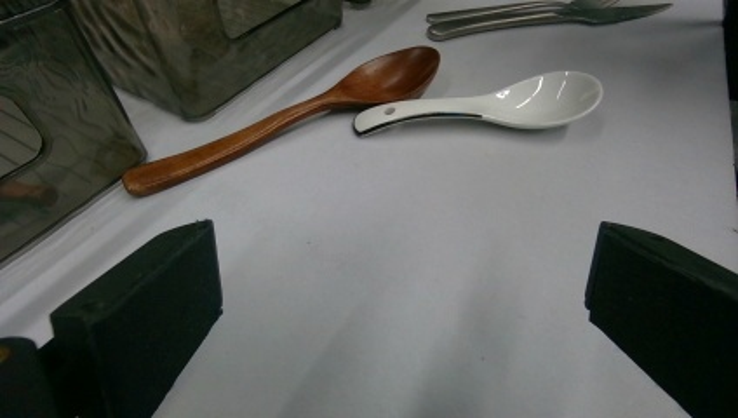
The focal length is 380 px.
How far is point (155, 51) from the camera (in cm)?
17.9
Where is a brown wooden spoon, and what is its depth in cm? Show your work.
Location: (392, 79)
Edges: (125, 176), (438, 62)
Apparent size = √((438 - 125)² + (176 - 62)²) = 333 px
Actual size ≈ 17.5 cm
Depth = focal length × actual size / apparent size = 380 × 17.5 / 333 = 20.0 cm
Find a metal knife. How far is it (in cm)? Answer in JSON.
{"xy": [444, 30], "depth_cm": 27.7}
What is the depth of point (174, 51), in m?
0.179
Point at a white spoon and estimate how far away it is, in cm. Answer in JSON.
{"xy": [543, 101], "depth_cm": 20.9}
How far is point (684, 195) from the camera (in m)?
0.185
